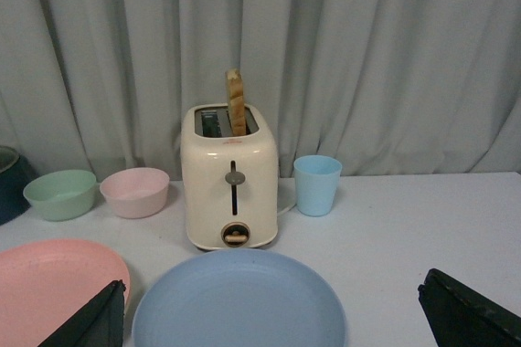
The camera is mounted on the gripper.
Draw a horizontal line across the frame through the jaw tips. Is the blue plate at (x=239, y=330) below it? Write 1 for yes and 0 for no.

1

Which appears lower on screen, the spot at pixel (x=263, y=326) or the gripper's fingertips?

the spot at pixel (x=263, y=326)

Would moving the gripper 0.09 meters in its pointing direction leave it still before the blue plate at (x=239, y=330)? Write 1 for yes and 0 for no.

1

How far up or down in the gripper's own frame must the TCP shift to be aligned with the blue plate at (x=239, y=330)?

down 0.256 meters

